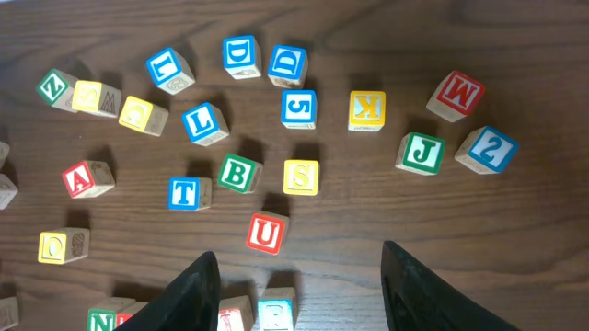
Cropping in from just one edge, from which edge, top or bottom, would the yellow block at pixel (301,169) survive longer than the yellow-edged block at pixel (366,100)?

top

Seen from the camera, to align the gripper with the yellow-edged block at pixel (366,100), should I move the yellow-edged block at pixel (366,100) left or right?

left

